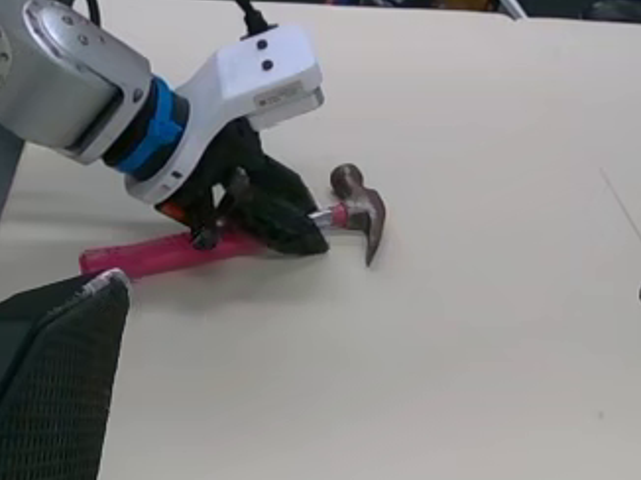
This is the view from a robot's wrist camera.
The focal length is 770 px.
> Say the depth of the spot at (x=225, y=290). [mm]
The camera is 407 mm from the spot at (x=225, y=290).
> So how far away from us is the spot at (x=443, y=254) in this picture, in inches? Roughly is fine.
I'd estimate 18 in.
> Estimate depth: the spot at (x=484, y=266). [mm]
I'd say 443 mm.
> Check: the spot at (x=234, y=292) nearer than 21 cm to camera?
No
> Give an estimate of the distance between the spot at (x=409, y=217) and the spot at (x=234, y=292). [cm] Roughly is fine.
Roughly 12 cm.
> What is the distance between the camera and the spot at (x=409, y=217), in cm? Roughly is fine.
The depth is 47 cm.
